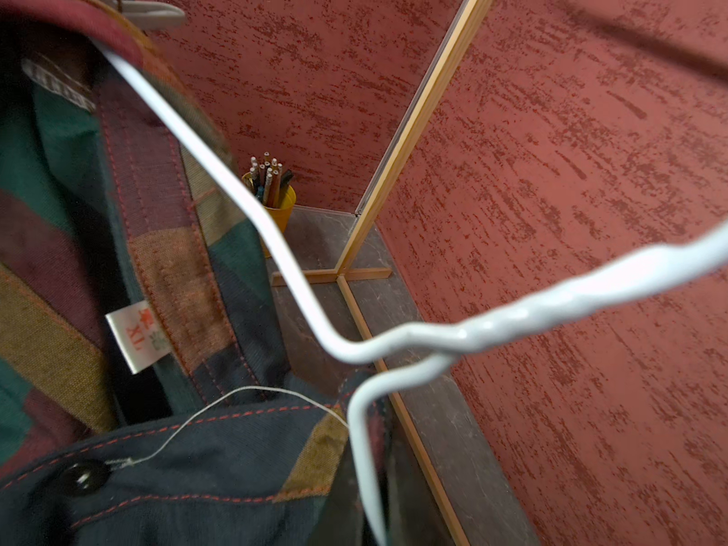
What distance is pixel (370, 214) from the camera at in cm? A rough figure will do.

Around 52 centimeters.

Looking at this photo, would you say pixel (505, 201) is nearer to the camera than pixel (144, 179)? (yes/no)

No.

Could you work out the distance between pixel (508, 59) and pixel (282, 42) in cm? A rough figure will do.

Around 40 centimeters.

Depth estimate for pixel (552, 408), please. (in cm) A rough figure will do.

Around 46 centimeters.

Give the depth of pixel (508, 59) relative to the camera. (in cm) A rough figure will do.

Around 53 centimeters.

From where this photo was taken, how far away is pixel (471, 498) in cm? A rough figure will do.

Around 47 centimeters.

